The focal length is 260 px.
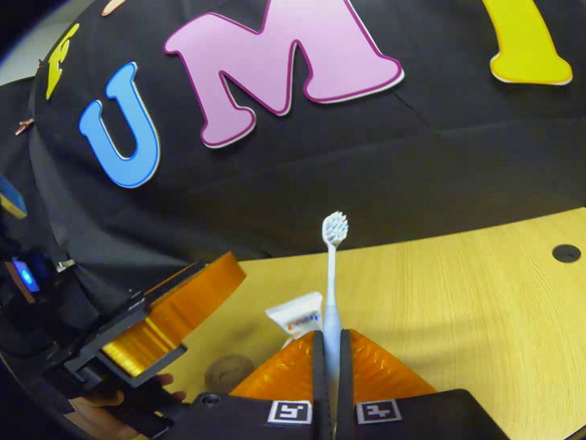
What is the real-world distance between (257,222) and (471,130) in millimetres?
464

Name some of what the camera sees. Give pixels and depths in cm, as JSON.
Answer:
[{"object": "light wooden desk", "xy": [504, 323], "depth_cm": 20.7}]

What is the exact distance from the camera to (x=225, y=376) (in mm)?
320

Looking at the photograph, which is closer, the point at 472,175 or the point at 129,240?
the point at 472,175

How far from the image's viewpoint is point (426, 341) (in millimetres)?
251

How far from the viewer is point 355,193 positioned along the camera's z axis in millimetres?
446

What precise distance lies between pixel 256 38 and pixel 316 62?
0.113 metres

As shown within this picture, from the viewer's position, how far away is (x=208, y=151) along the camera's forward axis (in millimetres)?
464

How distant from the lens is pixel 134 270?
808mm

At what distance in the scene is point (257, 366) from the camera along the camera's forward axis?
0.324 m

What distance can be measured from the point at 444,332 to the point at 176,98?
23.84 inches

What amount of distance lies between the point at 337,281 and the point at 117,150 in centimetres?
61.9

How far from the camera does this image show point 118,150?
50.9cm

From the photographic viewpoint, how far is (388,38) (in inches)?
10.36

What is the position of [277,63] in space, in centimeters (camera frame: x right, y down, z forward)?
(-3.4, -27.2, 32.9)

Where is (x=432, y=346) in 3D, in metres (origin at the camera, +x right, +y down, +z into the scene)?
(0.161, 0.174, 0.239)

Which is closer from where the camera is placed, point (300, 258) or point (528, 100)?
point (528, 100)

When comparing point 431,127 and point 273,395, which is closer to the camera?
point 273,395
